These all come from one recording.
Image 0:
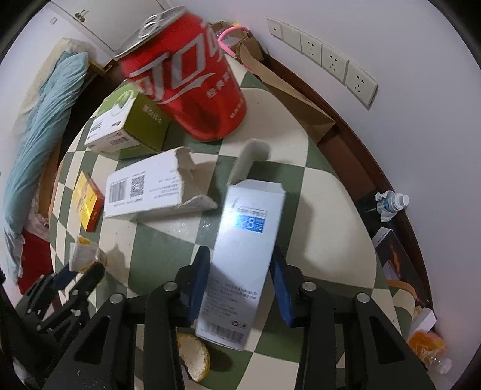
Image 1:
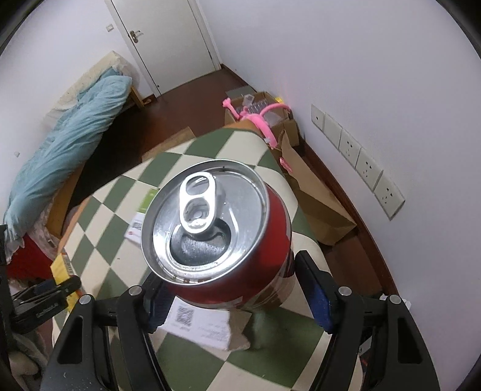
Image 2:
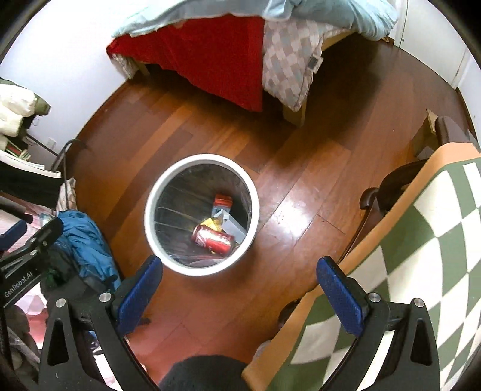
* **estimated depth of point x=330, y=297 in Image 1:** 2.6 inches.
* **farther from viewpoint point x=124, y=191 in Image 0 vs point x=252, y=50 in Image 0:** Point x=252, y=50 in Image 0.
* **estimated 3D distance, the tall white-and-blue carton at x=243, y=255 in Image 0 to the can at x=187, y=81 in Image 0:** 4.3 inches.
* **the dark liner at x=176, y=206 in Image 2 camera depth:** 18.1 inches.
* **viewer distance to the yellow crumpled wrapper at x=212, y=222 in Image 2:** 21.9 inches.
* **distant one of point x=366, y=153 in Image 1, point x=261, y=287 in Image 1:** Point x=366, y=153 in Image 1.
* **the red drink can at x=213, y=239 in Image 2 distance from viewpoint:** 19.1 inches.
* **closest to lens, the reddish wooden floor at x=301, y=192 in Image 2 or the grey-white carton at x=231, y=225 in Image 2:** The grey-white carton.
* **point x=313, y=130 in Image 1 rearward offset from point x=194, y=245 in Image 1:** 23.2 inches.
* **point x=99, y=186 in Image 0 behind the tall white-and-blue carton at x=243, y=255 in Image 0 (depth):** 4.5 inches.
